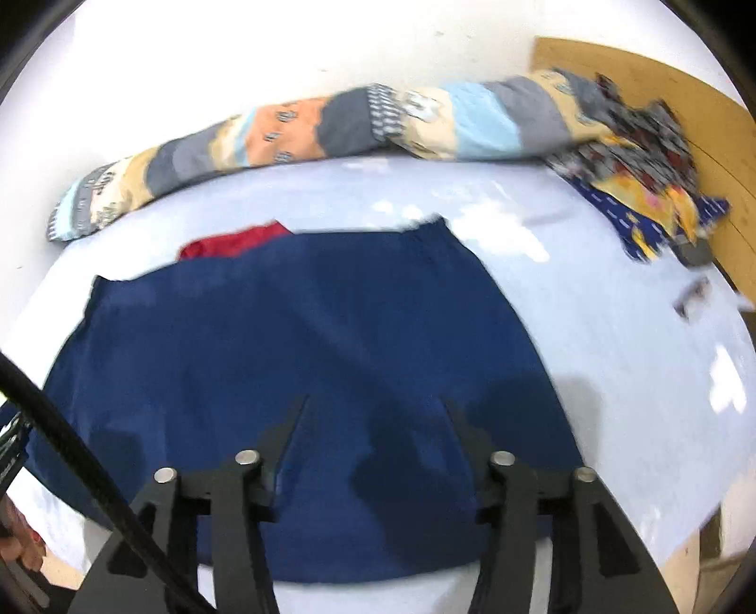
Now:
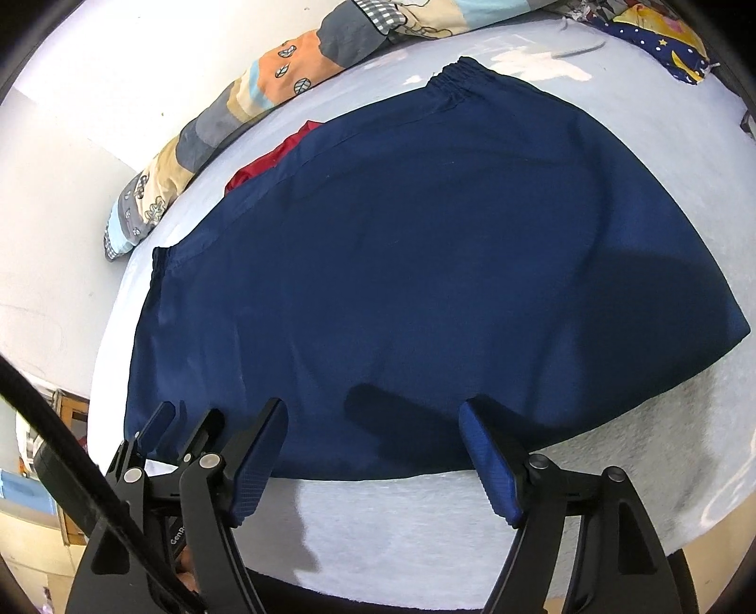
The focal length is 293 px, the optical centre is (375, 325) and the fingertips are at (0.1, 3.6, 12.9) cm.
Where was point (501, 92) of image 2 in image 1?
[454, 269]
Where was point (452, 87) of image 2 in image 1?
[415, 246]
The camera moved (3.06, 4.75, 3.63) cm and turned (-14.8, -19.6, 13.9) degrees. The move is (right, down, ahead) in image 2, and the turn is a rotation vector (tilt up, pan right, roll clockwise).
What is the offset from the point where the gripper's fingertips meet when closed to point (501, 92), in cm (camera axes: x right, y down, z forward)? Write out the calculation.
In image 1: (454, 269)
Lens distortion: too large to triangulate
Depth ~ 15.2 cm
Right of the camera ~ 9.6 cm
Down from the camera ~ -17.6 cm
Offset = (right, down, depth) - fingertips = (9.6, -17.6, 15.2) - (0.1, 3.6, 12.9) = (9.5, -21.2, 2.3) cm
Is that point where the fingertips would close? no
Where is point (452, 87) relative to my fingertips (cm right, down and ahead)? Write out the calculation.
In image 1: (415, 246)
Lens distortion: too large to triangulate
Depth ~ 18.4 cm
Right of the camera ~ 6.7 cm
Down from the camera ~ -20.6 cm
Offset = (right, down, depth) - fingertips = (6.7, -20.6, 18.4) - (0.1, 3.6, 12.9) = (6.6, -24.2, 5.5) cm
Is that point where the fingertips would close? no
